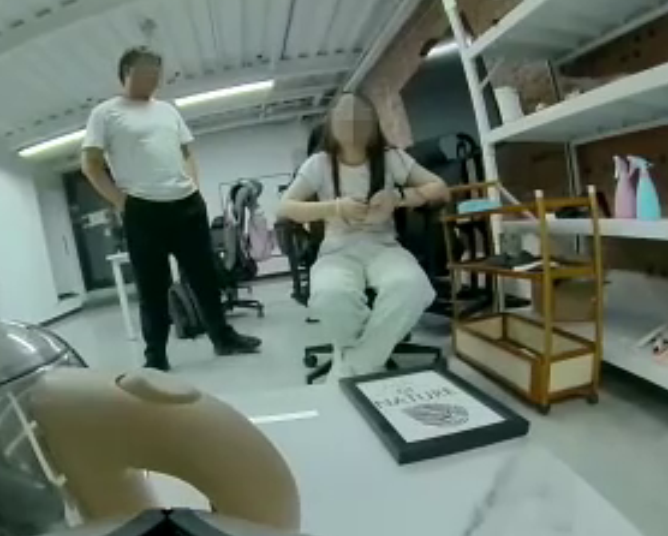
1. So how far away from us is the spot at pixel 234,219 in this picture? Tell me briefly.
2.95m or so.
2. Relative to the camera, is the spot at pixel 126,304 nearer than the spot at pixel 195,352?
No
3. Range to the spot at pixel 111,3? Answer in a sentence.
It's 2.13m away.
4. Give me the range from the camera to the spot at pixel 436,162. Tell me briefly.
About 2.49m from the camera.
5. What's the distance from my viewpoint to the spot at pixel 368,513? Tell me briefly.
Maybe 0.26m.
